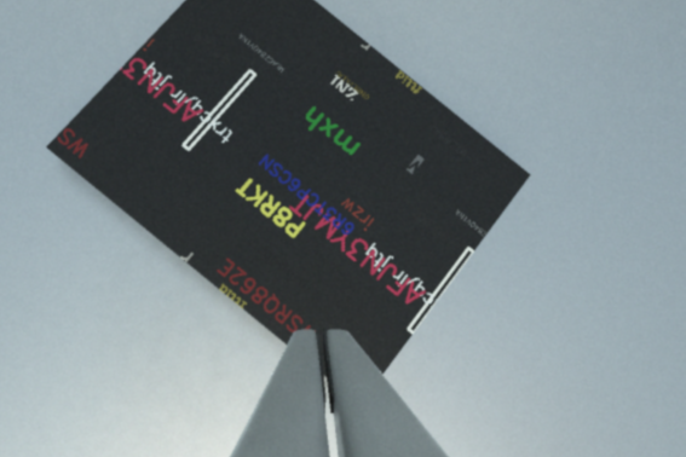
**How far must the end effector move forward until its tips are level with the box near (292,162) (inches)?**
around 7.2 inches

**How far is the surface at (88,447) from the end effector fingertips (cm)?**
around 23.0 centimetres

